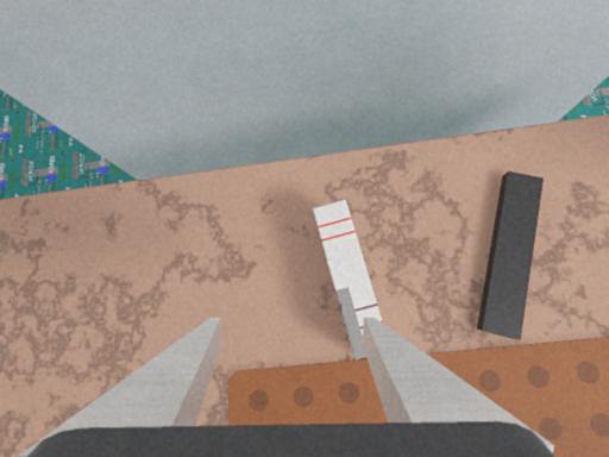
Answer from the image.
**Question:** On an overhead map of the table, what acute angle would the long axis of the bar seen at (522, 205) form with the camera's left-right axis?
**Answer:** 75 deg.

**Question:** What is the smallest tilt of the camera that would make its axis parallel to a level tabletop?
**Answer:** 76 deg.

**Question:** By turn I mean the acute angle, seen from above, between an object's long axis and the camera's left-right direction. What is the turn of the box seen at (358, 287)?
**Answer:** 75 deg.

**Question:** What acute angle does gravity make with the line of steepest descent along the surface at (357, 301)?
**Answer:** 90 deg.

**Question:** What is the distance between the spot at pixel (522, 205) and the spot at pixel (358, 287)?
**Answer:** 149 mm.

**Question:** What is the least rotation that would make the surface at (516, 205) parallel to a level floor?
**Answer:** 0 deg.

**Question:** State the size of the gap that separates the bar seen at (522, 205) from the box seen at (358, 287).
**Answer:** 71 mm.

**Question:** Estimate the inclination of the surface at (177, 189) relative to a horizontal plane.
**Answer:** 0 deg.

